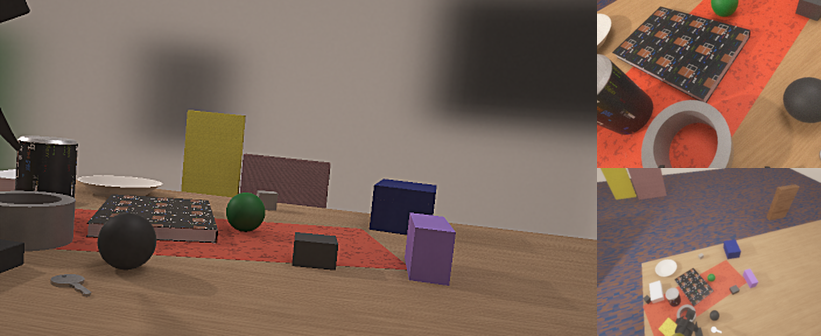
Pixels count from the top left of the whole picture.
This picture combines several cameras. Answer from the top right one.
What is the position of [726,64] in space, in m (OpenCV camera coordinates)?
(0.030, -0.032, 0.279)

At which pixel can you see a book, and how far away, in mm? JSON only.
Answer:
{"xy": [684, 51], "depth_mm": 307}

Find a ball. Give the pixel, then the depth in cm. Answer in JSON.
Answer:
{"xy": [804, 100], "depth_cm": 18.5}

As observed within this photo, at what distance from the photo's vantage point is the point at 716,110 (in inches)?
7.94

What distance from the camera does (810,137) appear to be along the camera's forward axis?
21.1cm

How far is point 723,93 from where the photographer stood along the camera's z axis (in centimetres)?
26.6

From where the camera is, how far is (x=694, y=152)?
22.8 cm

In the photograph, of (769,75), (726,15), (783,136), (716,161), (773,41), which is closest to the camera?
(716,161)

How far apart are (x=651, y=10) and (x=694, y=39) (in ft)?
0.65

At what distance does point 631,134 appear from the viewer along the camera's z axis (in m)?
0.26

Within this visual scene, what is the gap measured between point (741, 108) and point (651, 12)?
344mm

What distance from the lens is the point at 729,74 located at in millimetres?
283

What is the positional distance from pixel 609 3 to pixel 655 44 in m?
2.41

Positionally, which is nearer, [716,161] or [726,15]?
[716,161]

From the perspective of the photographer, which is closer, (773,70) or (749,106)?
(749,106)

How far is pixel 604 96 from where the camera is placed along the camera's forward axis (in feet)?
0.59

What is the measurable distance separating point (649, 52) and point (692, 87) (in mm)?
128

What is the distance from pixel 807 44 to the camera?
285 mm

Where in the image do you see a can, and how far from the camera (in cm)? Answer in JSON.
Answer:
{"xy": [620, 100], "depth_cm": 20.1}

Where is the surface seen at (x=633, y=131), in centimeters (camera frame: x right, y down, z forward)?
(-11.3, 7.0, 24.9)

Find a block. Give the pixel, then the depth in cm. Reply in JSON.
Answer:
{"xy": [809, 9], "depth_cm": 30.1}
